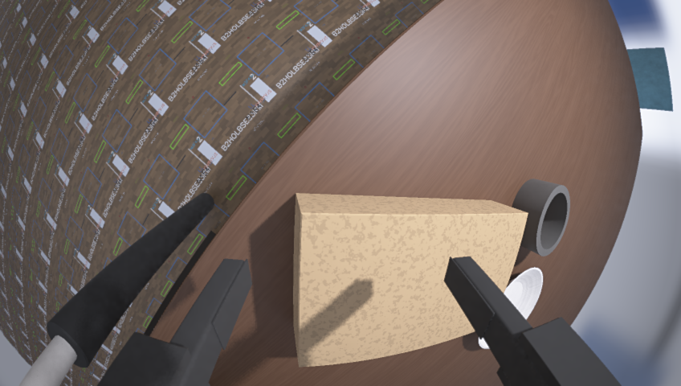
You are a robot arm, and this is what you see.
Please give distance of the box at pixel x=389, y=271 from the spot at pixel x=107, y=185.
About 137 cm

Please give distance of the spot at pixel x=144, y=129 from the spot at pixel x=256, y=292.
About 110 cm

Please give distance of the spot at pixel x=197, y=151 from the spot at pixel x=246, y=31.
About 57 cm

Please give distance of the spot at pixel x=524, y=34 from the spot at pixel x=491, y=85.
About 13 cm

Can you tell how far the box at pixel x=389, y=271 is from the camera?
About 17 cm

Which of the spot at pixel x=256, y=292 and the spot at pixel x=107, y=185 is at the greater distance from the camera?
The spot at pixel x=107, y=185

